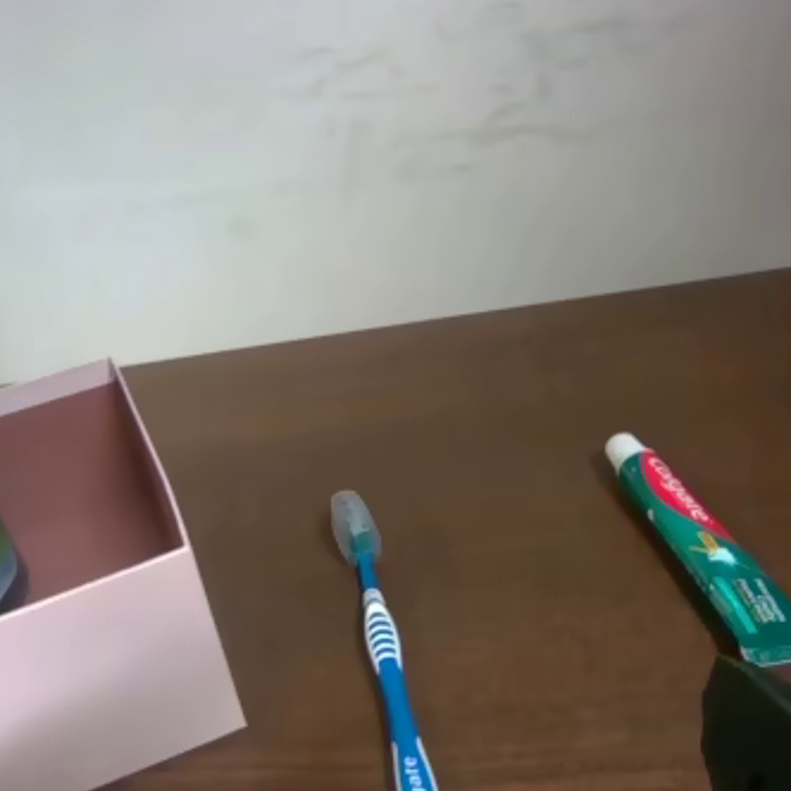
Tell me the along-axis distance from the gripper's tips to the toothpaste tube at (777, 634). 15 centimetres.
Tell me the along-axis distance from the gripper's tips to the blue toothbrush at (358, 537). 24 centimetres.
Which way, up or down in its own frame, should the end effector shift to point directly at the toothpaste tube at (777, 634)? Down.
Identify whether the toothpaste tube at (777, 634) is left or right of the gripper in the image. Right.
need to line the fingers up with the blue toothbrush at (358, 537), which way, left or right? Right.
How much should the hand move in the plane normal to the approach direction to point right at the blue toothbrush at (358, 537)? Right 3 centimetres, then down 13 centimetres.
